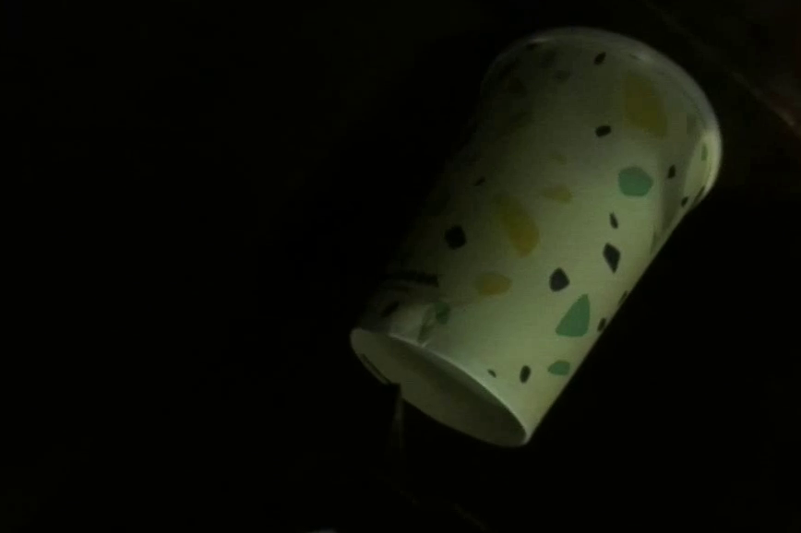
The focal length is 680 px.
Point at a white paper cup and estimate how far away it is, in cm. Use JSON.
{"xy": [552, 248], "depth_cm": 18.0}
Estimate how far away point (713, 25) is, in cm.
18.3
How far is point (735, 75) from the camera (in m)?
0.19
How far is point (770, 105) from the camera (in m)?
0.19
